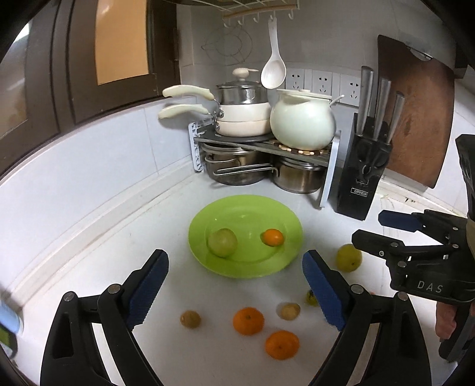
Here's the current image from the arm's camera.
After rotating the image a quarter turn to the left, would the yellow apple near (349, 258) sit above or below the white ladle near (273, 72)?
A) above
B) below
A) above
On a crowded shelf, which would be harder to squeeze into a gap, the small orange near (272, 236) or the green plate near (249, 264)?
A) the small orange
B) the green plate
B) the green plate
To carry something from the black knife block near (366, 175) over to the green apple near (221, 242), which direction in the camera image does the arm travel, right or left?
A) right
B) left
B) left
With a horizontal ruler's zero at the left edge of the photo, which has the smaller reading, the white ladle near (273, 72) or the yellow apple near (349, 258)?
A) the white ladle
B) the yellow apple
A) the white ladle
Suppose the photo fades out column by column, beginning on the left. Is the black knife block near (366, 175) gone before the middle of the picture?
A) no
B) yes
A) no
If the picture were flipped upside down, would the black knife block near (366, 175) be above the green apple near (221, 242)?
A) yes
B) no
B) no
